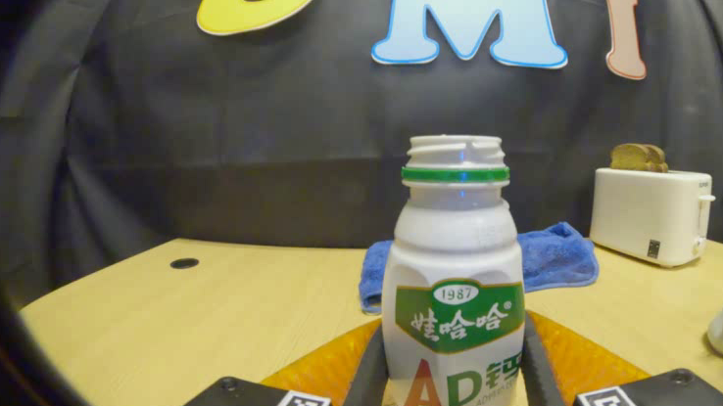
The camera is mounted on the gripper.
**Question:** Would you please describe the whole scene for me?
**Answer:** A gripper holds an uncapped white bottle with a green label above a light wooden table. Behind it are a blue cloth and a white toaster with bread sticking out of the top. A black fabric backdrop with colourful cut-out letters hangs at the back.

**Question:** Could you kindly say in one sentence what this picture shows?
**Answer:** The picture shows a gripper holding a white bottle over a wooden table, with a blue cloth and a toaster in the background.

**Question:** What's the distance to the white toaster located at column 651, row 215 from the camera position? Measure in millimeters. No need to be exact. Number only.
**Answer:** 362

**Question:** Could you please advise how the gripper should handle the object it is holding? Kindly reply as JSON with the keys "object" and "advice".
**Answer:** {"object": "white bottle", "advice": "Hold it upright with a gentle, steady grip, since it has no cap on and squeezing or tilting it could spill anything inside."}

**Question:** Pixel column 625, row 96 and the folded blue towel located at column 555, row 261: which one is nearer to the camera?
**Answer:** folded blue towel located at column 555, row 261

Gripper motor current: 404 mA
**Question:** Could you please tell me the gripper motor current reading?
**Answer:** The gripper motor current is 404 mA.

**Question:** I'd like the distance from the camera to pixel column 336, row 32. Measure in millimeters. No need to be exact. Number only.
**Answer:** 548

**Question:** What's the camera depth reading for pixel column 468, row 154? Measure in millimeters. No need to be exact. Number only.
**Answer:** 93

